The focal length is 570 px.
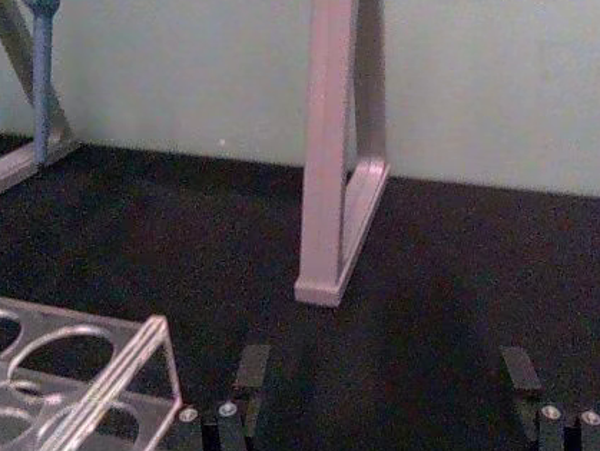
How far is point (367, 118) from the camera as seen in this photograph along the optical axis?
1.306 feet

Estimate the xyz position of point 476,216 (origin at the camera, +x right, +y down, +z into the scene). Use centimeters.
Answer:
(12.5, -0.6, 39.0)

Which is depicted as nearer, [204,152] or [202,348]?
[202,348]

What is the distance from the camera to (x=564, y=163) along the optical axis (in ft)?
1.354

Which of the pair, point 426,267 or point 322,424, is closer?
point 322,424

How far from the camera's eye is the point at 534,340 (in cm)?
28.3

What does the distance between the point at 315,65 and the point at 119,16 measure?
260 mm

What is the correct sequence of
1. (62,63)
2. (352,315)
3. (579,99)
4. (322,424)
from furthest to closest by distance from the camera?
(62,63) → (579,99) → (352,315) → (322,424)

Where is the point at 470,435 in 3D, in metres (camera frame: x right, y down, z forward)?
(0.072, 0.089, 0.237)

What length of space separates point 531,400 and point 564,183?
1.062ft

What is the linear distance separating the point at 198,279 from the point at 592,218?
0.896 ft

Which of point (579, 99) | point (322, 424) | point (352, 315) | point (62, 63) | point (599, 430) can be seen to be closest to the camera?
point (599, 430)

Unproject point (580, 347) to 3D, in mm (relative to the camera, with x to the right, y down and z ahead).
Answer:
(142, 62, 276)

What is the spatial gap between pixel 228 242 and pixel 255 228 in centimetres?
2.3

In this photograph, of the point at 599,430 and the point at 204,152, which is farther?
the point at 204,152

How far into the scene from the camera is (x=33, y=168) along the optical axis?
469mm

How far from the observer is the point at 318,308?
31.3 cm

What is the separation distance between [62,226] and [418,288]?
0.243 metres

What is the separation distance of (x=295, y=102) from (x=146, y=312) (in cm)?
21.8

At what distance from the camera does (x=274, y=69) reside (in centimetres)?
44.8

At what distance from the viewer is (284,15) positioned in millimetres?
424

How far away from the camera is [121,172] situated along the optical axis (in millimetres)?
472

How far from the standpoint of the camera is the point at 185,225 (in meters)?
0.395
